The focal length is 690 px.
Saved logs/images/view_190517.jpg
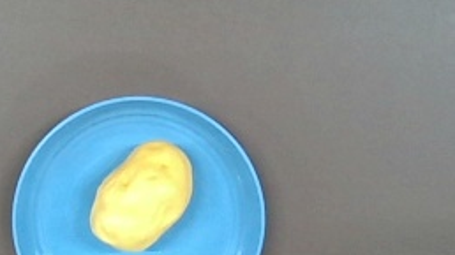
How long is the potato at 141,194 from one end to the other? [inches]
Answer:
4 inches
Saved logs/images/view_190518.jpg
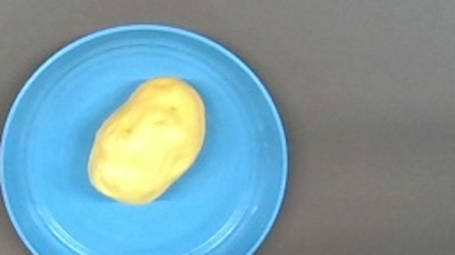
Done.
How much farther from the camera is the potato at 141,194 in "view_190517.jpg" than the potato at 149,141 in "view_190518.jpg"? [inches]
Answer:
3 inches
